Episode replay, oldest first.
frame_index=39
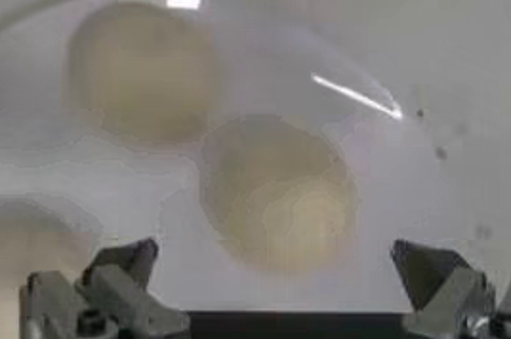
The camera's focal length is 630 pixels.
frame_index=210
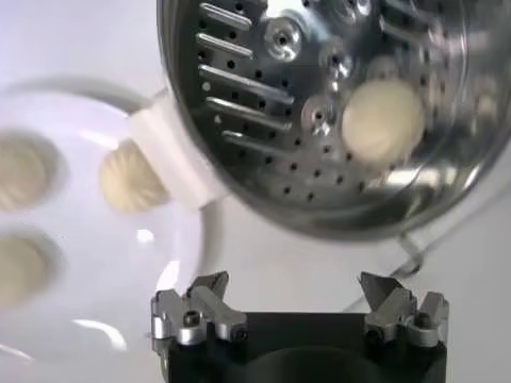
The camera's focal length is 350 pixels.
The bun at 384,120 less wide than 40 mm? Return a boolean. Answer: False
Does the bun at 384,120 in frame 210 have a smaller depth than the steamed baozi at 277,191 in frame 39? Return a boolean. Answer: True
